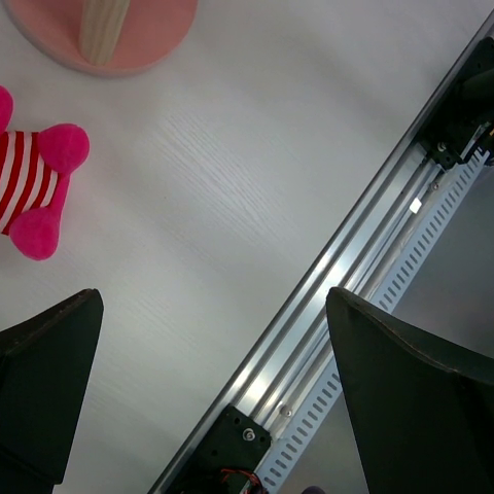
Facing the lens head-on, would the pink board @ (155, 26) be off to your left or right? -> right
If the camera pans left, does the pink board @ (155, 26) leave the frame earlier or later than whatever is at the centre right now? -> later
